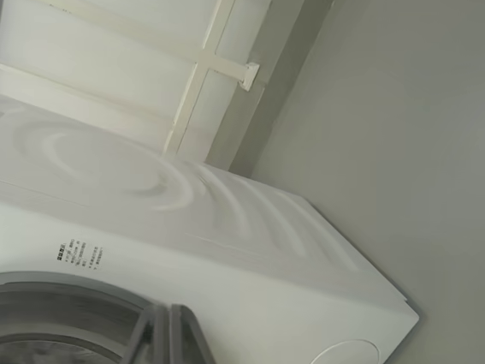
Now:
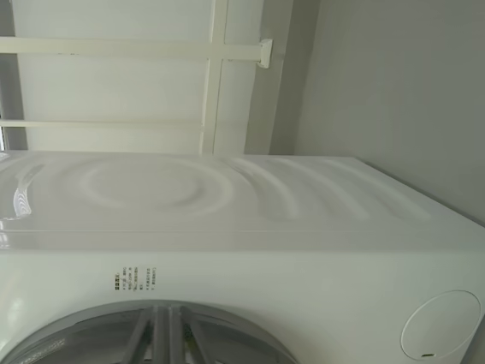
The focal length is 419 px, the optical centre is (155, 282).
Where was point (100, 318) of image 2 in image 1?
[33, 283]
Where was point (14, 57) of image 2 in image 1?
out of view
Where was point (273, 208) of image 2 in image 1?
[225, 222]
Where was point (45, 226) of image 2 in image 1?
out of view
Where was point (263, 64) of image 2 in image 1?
[245, 86]
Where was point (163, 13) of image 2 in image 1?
[166, 3]
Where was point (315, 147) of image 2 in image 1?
[271, 178]
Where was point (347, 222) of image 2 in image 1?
[288, 254]
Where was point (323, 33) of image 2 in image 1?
[307, 75]
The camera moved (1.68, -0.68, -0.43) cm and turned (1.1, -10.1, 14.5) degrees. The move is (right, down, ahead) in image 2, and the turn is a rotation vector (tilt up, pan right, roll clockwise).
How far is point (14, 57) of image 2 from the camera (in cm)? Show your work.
Match in image 1: out of view, so can't triangulate
Depth by eye ≈ 125.7 cm
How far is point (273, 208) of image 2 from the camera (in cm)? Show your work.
Match in image 1: (225, 222)
Lens distortion: small
Without the rotation = (225, 222) rotated by (-1.1, 10.1, -14.5) degrees = (286, 202)
Shift in x = 286 - 273 = 13 px
Pixels from centre = 286 - 155 = 131 px
Depth = (focal length * move right - pixels from centre * move ahead) / shift = (419 * 1.68 - 131 * (-0.43)) / 13 = (703.92 - (-56.33)) / 13 = 760.25 / 13 = 58.5 cm
